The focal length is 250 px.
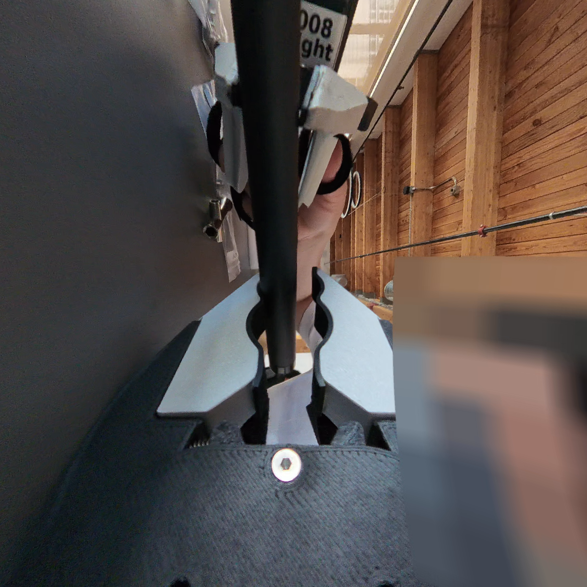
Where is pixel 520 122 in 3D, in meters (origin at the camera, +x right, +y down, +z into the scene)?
(2.251, -1.696, 2.442)

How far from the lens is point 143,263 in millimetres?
85

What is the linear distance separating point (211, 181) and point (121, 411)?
15.0 cm

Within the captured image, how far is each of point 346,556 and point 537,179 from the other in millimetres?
3355

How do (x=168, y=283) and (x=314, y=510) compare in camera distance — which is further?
(x=168, y=283)

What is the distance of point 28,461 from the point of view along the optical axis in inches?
1.80

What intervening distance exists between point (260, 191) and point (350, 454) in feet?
0.239

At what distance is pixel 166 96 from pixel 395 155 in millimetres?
5968

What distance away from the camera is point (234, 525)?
4.3 cm

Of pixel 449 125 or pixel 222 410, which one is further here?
pixel 449 125

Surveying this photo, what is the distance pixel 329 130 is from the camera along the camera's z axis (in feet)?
0.288

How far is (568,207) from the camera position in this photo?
2032 millimetres

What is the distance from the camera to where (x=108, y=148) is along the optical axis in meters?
0.069

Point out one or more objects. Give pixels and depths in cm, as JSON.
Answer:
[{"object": "screwdriver handle", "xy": [273, 190], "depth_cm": 7.5}, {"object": "wooden wall", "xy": [508, 127], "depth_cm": 258.0}]

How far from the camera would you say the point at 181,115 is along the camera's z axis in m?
0.120

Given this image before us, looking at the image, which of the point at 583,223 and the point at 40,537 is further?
the point at 583,223

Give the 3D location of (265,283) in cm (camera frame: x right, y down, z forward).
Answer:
(-1.2, -0.4, 10.1)

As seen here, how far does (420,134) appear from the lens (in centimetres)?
384.0
